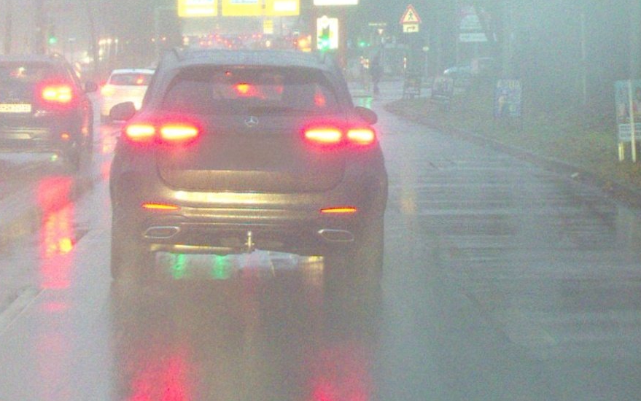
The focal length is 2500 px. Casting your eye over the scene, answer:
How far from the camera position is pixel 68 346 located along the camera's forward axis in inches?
628

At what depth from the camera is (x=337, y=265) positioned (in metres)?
16.0

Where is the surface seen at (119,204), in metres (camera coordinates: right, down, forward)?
(-1.28, 0.02, 15.99)

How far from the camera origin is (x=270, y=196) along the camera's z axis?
1601 cm

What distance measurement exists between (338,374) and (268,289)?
70 centimetres

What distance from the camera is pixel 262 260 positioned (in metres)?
16.0

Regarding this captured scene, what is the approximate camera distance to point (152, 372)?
52.5ft

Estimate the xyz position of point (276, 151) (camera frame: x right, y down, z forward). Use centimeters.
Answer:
(-28, -31, 1598)

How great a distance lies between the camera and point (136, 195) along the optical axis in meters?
16.0

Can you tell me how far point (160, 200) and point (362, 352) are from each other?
1607 millimetres

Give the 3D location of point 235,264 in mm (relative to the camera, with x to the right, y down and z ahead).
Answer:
(-540, 405, 16001)

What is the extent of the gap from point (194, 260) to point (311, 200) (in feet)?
2.77

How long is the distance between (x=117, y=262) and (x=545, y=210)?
2.76 metres

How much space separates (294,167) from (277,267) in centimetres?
65

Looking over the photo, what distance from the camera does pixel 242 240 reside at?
16014mm

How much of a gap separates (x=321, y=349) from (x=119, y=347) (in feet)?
4.22

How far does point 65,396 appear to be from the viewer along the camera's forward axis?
1592cm

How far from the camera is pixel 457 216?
626 inches
